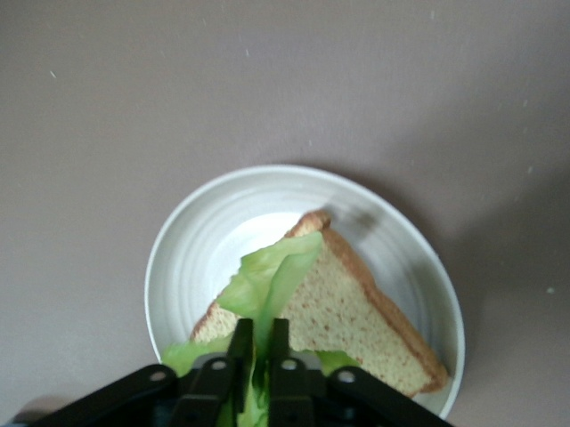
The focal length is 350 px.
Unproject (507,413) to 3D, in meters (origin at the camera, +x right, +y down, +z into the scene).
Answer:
(0.130, 0.117, 0.202)

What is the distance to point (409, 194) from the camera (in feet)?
0.646

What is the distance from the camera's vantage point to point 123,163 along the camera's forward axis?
25.8 cm

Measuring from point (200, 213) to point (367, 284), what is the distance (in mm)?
109

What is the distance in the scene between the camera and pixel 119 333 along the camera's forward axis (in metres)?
0.291

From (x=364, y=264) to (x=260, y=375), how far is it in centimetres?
8.7

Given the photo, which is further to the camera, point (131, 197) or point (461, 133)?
point (131, 197)

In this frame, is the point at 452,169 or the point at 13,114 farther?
the point at 13,114

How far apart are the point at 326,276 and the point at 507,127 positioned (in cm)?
12.3

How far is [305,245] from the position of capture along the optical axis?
16.5 cm

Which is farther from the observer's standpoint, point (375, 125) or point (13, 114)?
point (13, 114)

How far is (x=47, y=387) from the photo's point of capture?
33.6cm

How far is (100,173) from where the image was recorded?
0.877 ft

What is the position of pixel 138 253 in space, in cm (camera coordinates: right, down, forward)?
(-11.6, 3.0, 26.8)

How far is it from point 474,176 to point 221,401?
16.6cm

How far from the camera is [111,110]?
25.3 cm

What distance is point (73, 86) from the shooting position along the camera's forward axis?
0.854 feet
